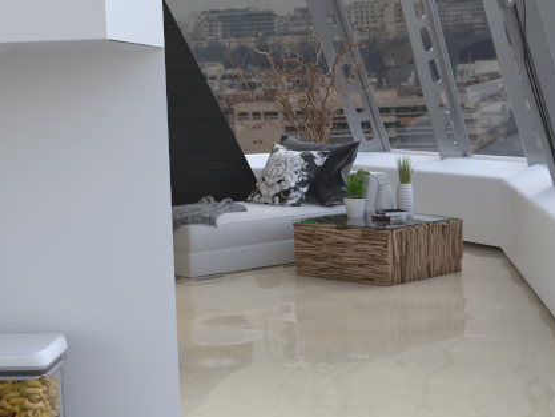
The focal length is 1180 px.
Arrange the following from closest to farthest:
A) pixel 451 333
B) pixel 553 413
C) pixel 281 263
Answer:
pixel 553 413 → pixel 451 333 → pixel 281 263

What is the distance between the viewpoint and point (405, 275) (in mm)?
8554

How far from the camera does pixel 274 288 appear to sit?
8527 mm

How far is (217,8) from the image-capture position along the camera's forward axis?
39.1ft

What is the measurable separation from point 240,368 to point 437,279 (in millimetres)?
2934

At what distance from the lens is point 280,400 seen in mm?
5497

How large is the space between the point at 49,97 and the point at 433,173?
9318 mm

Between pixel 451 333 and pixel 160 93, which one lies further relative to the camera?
pixel 451 333

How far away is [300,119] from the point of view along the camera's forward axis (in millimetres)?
12136

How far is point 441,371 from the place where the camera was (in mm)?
5968

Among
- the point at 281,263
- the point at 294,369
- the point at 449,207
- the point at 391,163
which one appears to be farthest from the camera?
the point at 391,163

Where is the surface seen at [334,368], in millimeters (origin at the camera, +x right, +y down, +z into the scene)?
(296, 828, 6085)

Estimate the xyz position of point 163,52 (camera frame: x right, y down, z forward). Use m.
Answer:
(-0.14, -0.19, 1.49)

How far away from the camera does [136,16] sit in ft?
4.31

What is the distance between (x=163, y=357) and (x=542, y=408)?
4.00 meters

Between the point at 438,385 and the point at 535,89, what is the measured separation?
10.4ft

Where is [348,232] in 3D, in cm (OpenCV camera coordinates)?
(52, 18, 865)

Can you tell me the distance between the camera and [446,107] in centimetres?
1108

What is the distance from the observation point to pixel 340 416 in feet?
17.1

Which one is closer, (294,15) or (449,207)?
(449,207)

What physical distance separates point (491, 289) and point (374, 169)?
11.5 feet

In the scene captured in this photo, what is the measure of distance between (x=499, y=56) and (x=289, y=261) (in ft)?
7.81

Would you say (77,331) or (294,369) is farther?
(294,369)
